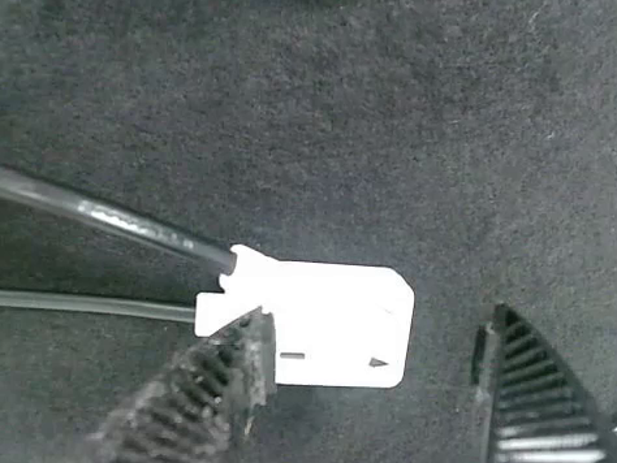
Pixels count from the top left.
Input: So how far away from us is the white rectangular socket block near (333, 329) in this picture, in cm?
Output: About 15.5 cm
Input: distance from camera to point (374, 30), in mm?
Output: About 149 mm
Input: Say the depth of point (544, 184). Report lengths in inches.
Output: About 6.6 in
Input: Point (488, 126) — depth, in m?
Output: About 0.161 m
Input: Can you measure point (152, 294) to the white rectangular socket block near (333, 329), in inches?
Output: About 2.0 in
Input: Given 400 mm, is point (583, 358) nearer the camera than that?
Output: Yes
